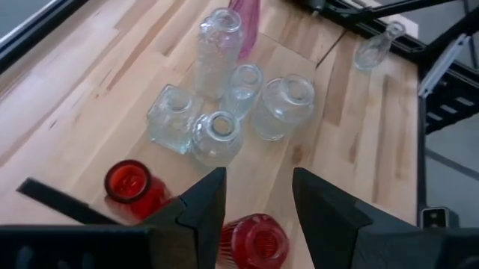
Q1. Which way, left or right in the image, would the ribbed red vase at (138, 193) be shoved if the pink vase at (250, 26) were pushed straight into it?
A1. left

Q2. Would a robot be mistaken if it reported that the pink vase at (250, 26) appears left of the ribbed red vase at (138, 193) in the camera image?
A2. yes

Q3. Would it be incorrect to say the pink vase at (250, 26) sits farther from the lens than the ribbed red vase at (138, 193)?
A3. no

